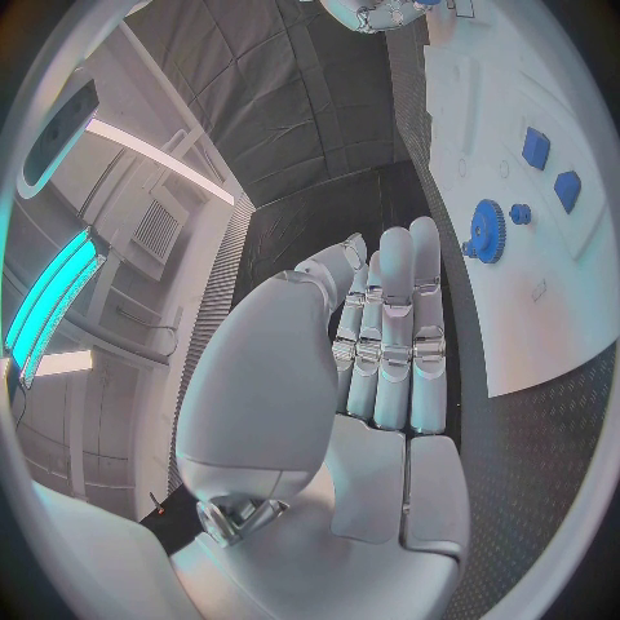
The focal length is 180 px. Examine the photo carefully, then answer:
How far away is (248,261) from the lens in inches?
47.18

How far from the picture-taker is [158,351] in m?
1.353

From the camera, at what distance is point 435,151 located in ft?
0.757

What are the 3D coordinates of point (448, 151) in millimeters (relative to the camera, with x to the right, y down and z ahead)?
(221, -207, 187)

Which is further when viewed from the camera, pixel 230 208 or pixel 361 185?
pixel 230 208

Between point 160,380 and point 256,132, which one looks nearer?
point 256,132

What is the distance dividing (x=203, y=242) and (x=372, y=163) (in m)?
1.766

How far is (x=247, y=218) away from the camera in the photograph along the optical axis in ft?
4.697

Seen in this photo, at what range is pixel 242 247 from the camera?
130.4cm

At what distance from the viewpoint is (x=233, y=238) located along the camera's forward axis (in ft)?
4.679

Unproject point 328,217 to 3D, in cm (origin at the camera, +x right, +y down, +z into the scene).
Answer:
(9.6, -45.6, 100.1)

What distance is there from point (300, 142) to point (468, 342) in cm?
123.8

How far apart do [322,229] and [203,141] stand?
2652 mm

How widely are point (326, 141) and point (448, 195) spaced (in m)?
1.018

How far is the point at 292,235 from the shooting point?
42.65 inches

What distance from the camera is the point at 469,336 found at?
0.212m

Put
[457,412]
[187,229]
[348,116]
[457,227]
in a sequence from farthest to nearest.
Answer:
[187,229]
[348,116]
[457,412]
[457,227]

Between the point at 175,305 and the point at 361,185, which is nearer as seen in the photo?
the point at 361,185

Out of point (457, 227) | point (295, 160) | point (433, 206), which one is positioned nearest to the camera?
point (457, 227)

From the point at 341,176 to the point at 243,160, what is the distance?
0.745m

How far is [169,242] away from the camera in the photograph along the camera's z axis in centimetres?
150.4

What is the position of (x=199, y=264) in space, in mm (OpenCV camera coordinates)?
(-1149, -384, 1532)

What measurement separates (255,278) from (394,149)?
1.143 metres
